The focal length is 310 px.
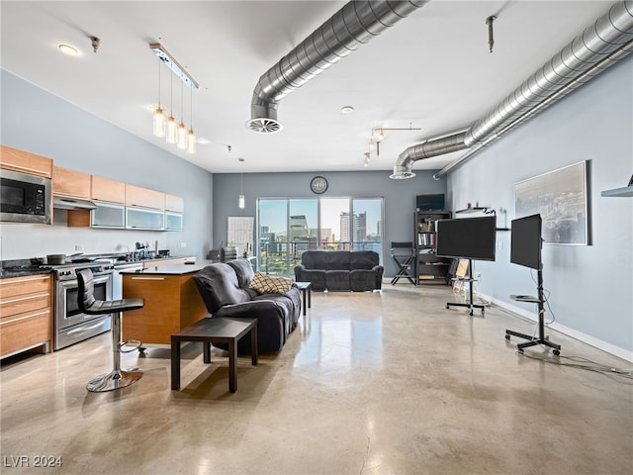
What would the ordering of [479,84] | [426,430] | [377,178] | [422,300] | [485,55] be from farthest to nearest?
[377,178] > [422,300] > [479,84] > [485,55] > [426,430]

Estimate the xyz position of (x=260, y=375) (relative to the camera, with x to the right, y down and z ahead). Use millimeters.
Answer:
(-489, 1207, 2668)

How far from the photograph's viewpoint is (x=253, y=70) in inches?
133

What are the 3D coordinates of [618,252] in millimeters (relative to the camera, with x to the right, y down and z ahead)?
(2960, 150, 2988)

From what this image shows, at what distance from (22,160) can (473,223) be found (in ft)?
19.5

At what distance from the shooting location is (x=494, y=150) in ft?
18.4

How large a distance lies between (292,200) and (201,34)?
5.96 metres

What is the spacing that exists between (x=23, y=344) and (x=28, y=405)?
1.07 metres

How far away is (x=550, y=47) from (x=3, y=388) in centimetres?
574

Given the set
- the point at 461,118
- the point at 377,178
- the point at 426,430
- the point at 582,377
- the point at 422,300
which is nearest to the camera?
the point at 426,430

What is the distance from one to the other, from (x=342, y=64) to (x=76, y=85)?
3178 millimetres

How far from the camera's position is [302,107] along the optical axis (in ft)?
14.1

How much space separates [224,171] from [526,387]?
8.02 meters

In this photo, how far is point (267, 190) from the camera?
8656 millimetres

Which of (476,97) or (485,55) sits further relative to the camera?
(476,97)

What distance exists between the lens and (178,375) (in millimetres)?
2447

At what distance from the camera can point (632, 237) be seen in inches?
112

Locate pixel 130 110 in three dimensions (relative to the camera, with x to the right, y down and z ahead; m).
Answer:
(-2.66, -1.81, 4.35)

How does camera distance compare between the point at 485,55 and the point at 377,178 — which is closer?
the point at 485,55

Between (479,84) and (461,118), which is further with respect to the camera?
(461,118)

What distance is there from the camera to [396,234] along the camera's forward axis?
27.5 feet

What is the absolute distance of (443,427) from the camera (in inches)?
76.0

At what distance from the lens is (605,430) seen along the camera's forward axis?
6.23ft
